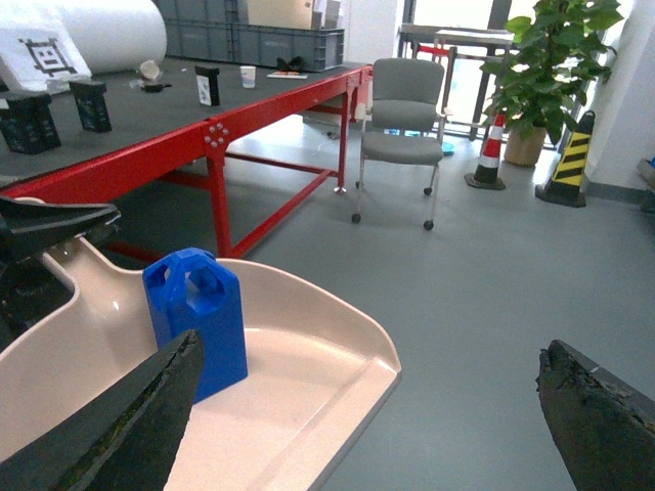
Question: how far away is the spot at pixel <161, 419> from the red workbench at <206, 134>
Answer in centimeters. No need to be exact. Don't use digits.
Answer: One hundred thirty-eight centimetres

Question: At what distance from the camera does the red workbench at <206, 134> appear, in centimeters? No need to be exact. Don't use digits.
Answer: One hundred thirty-four centimetres

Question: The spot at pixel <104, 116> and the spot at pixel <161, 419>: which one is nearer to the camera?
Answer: The spot at pixel <161, 419>

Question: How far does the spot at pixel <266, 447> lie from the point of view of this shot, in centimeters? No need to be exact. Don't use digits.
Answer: Twenty-four centimetres

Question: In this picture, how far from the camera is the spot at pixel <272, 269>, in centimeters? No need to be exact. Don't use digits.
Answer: Thirty-one centimetres

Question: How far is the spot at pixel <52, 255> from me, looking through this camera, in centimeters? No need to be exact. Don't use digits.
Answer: Twenty-eight centimetres

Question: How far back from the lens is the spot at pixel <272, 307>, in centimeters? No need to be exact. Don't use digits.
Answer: Thirty-one centimetres

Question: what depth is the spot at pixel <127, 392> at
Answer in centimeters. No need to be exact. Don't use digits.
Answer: Seven centimetres

